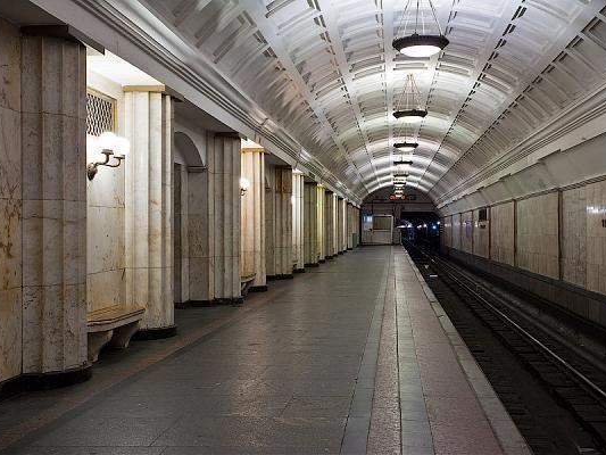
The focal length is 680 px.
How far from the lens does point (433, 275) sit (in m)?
32.0

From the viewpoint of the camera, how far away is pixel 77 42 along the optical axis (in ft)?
19.9

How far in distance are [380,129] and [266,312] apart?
1451 cm

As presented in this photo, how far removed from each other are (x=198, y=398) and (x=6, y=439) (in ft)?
4.79

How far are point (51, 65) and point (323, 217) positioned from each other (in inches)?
888

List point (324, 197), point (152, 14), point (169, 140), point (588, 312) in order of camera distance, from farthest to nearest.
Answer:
point (324, 197) > point (588, 312) > point (169, 140) > point (152, 14)

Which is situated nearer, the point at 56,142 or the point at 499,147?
the point at 56,142

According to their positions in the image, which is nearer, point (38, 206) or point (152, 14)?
point (38, 206)

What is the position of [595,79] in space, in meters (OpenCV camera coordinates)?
(4.65, -2.36, 10.86)

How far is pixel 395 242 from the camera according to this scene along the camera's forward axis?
53022 millimetres

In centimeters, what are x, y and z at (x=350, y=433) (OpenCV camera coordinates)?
(31, 133, 441)

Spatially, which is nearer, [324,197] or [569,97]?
[569,97]

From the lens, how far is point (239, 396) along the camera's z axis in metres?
5.47

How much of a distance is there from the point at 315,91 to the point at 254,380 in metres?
10.5

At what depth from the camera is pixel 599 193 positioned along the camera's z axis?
41.2ft

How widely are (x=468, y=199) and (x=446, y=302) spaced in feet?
39.7

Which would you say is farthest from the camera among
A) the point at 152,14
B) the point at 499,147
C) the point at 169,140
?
the point at 499,147

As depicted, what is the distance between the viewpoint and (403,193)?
1956 inches

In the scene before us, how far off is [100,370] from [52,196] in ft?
6.05

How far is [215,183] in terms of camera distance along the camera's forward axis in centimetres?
1210

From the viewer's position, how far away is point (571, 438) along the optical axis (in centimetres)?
710

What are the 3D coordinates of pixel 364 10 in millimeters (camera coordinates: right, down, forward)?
(1022, -3606, 11377)

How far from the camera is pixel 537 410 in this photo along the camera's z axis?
8421 mm
